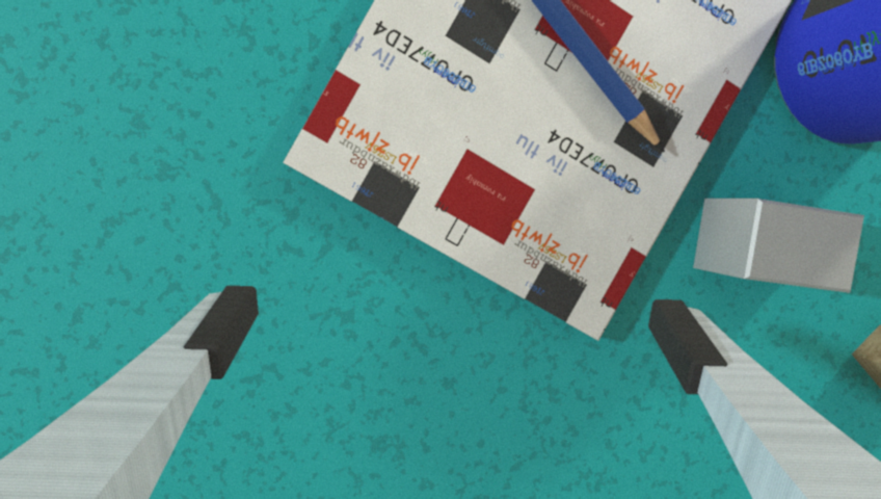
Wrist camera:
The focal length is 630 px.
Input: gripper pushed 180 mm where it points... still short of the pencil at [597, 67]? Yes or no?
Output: No.
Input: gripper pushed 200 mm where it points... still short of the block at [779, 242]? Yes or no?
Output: No.
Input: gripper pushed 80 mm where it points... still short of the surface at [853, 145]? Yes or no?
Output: Yes.
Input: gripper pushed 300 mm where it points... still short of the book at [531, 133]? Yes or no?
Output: No.
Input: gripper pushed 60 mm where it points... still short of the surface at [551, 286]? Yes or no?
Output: Yes.
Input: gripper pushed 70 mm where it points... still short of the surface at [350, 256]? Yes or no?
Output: Yes.
